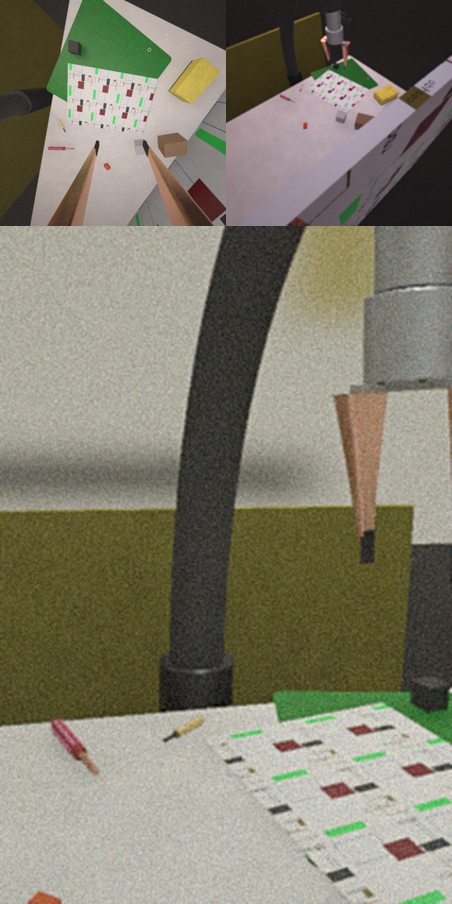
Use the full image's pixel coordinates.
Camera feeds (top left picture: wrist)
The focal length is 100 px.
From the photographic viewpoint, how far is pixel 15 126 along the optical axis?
24.30 inches

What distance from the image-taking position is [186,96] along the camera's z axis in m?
0.30

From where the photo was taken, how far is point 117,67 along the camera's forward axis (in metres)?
0.31

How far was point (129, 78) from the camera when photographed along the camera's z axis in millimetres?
316

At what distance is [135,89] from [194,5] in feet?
3.52

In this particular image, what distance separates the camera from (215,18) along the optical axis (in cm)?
79.6

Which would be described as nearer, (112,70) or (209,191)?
(112,70)

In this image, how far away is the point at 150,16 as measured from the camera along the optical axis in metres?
0.27

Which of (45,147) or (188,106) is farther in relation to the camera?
(45,147)

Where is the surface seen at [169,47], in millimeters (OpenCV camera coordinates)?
(172, -198, 291)

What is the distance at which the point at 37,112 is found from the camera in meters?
0.78

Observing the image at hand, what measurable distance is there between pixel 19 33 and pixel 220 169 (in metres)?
1.07

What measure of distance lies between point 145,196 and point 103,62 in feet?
2.15

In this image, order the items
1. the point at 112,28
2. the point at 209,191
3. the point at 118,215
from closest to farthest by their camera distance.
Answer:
the point at 112,28 < the point at 209,191 < the point at 118,215

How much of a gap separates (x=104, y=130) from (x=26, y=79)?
1.964 ft

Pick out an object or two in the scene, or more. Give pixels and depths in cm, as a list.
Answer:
- plug [61,124]: 36.3 cm
- box [172,145]: 33.3 cm
- sponge [194,80]: 28.1 cm
- nut [147,49]: 28.6 cm
- block [107,166]: 42.2 cm
- cube [139,147]: 35.4 cm

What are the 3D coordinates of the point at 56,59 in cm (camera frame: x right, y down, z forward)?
(-46.6, -43.6, 78.6)

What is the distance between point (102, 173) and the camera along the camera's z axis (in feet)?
1.48
